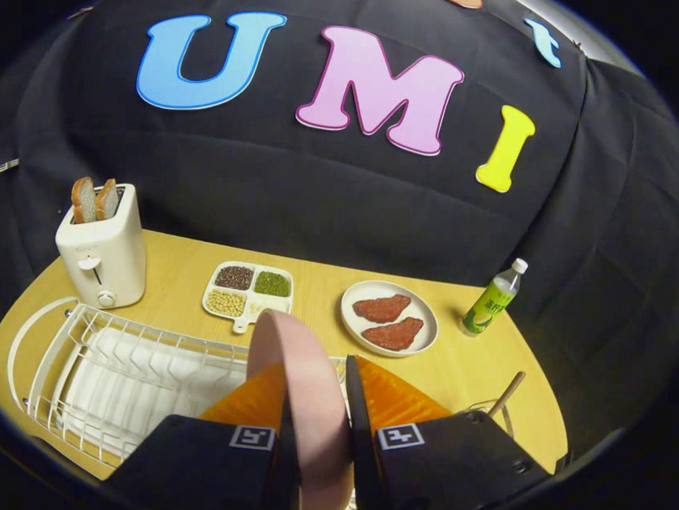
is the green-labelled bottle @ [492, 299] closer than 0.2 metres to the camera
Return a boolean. False
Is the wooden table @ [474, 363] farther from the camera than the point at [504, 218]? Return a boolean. False
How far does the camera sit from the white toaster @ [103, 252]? 25.9 centimetres.
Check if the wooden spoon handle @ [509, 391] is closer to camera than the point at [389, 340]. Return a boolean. True
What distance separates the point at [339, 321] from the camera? 45.4 centimetres.
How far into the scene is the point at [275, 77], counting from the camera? 40.3 centimetres.
